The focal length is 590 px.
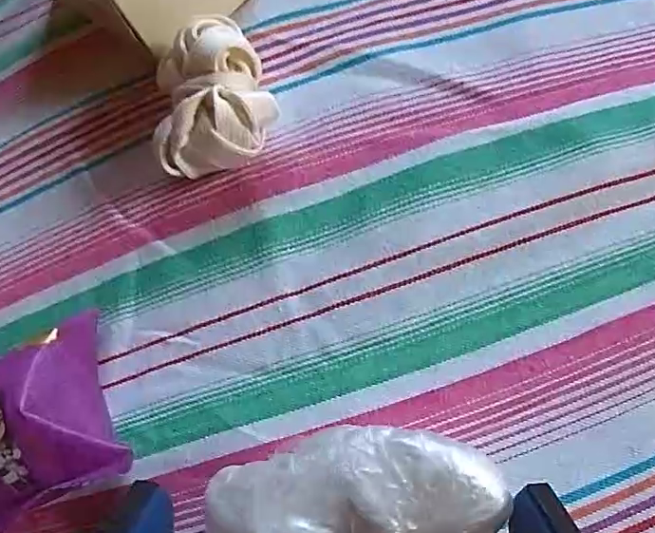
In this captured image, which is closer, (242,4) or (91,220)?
(91,220)

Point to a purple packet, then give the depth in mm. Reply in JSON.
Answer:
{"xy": [48, 422], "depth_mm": 127}

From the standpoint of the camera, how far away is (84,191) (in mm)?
191

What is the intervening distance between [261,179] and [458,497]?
4.47 inches

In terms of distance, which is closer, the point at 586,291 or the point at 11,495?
the point at 11,495

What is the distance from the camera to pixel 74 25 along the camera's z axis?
223 millimetres

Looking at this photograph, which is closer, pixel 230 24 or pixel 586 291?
pixel 586 291

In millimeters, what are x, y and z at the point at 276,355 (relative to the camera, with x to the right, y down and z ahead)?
(-14, 24, 159)

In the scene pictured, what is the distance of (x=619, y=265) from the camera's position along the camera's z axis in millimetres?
152

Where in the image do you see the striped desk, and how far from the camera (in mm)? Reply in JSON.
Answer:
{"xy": [627, 203], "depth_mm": 158}

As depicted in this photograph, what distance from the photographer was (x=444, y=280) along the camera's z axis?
0.521 ft

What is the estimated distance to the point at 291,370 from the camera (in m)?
0.157

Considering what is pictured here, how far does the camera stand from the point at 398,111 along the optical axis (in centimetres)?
18.1

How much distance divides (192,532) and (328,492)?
2.39 inches

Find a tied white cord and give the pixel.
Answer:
(215, 99)

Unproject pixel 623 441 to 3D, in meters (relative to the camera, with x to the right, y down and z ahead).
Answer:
(0.078, 0.044, 0.135)

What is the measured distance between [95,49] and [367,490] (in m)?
0.200

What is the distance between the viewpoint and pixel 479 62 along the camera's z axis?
0.600ft

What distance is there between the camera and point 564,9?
186 millimetres

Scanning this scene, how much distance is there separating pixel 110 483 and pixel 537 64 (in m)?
0.189
